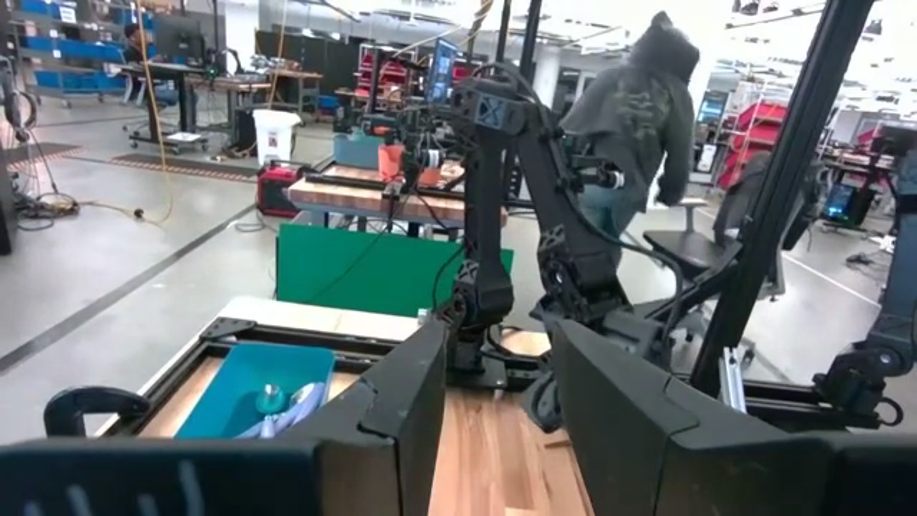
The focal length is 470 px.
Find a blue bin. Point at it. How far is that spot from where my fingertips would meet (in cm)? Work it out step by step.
Where the fingertips would meet: at (504, 342), depth ~ 11.0 cm
Blue bin: at (260, 364), depth ~ 60.3 cm
Ahead = object depth - fingertip depth = 60.3 - 11.0 = 49.3 cm
Right of the fingertips ~ -27.3 cm
Down from the fingertips ~ 11.5 cm
Distance = sqrt(ahead**2 + right**2 + down**2) = sqrt(49.3**2 + (-27.3)**2 + 11.5**2) = 57.5 cm
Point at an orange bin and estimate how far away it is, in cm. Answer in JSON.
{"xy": [390, 151], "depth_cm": 194.5}
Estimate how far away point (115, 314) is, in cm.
230.0
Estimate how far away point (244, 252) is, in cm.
320.3
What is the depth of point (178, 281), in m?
2.69
